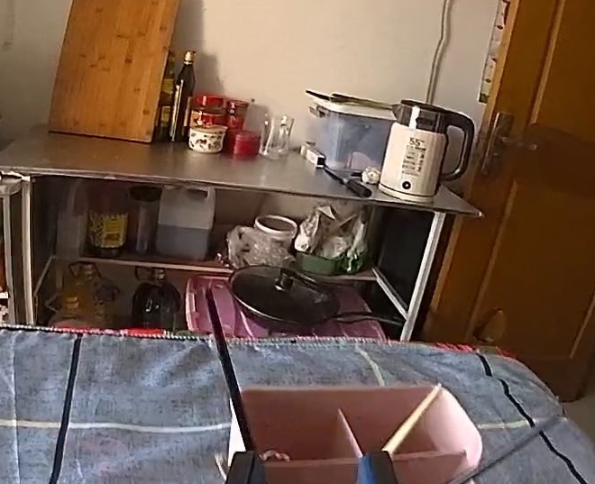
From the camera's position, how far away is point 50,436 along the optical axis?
0.423 meters

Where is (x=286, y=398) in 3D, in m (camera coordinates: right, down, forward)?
(-0.007, 0.095, 0.328)

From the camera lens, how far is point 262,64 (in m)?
1.599

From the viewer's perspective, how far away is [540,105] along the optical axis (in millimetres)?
1432

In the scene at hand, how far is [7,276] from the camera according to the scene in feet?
3.851

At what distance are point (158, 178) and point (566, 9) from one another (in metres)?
1.180

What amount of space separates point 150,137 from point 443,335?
105.2 centimetres

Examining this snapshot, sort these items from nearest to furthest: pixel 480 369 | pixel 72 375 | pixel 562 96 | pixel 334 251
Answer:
pixel 72 375, pixel 480 369, pixel 562 96, pixel 334 251

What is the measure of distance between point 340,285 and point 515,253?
548 millimetres

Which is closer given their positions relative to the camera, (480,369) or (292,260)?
(480,369)

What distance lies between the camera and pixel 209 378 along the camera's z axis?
1.789ft

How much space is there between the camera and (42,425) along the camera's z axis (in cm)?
43.4

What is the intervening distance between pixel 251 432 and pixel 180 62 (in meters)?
1.413

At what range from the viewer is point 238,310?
1481 millimetres

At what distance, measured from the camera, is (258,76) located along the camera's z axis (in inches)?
63.29

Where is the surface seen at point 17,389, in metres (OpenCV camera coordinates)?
(-0.271, 0.133, 0.471)

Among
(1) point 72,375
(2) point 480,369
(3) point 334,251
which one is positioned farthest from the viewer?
(3) point 334,251

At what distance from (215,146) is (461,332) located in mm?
930

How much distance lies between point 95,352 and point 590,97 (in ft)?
4.976

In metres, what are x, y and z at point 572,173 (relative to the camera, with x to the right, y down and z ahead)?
(0.827, -0.231, 1.538)

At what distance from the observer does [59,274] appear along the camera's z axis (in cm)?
151.5

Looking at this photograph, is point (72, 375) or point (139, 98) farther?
point (139, 98)
